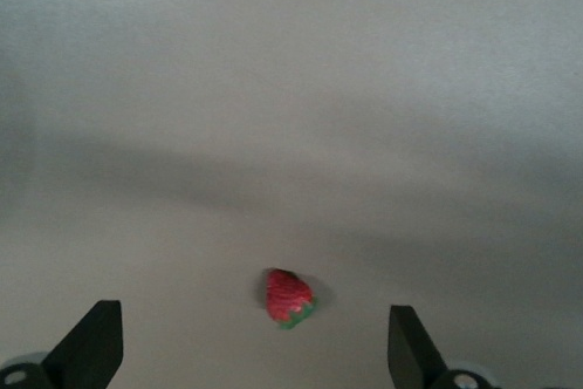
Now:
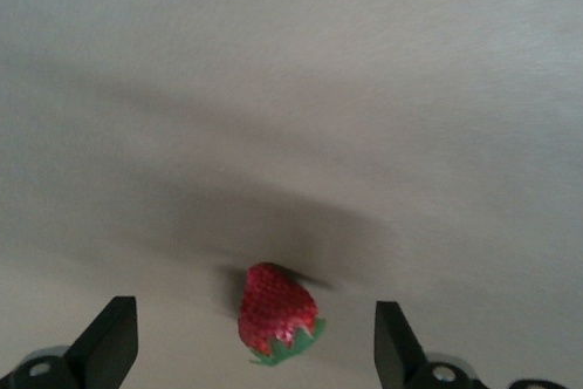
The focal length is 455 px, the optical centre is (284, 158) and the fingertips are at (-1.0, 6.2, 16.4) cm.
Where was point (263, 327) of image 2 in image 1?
[282, 305]
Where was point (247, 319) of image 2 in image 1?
[271, 304]
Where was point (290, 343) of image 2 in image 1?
[300, 312]
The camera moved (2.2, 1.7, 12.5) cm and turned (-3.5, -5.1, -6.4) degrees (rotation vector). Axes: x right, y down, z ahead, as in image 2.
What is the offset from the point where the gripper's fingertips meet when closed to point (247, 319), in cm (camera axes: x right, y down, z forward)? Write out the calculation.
Match in image 1: (271, 304)
Lens distortion: small
Corrected for the turn = (271, 304) rotated by (3.5, 5.1, 6.4) degrees = (297, 274)
Disparity in x = 297 − 247 = 50 px
Pixels from centre = 297 − 284 = 13 px
Depth = (focal length × move right − pixels from centre × move ahead) ÷ disparity = (455 × 2.2 − 13 × 12.5) ÷ 50 = (1001 − 162.5) ÷ 50 = 838.5 ÷ 50 = 16.8 cm
Right of the camera = (x − centre x) × depth ÷ focal length = (247 − 284) × 16.8 ÷ 455 = -1.4 cm
Down from the camera = (y − centre y) × depth ÷ focal length = (319 − 158) × 16.8 ÷ 455 = 5.9 cm
From the fingertips = (right, down, depth) − fingertips = (-1.4, 5.9, 16.8) − (-1.0, 6.2, 16.4) = (-0.4, -0.3, 0.4) cm
Would closing now pinch that exact spot? yes
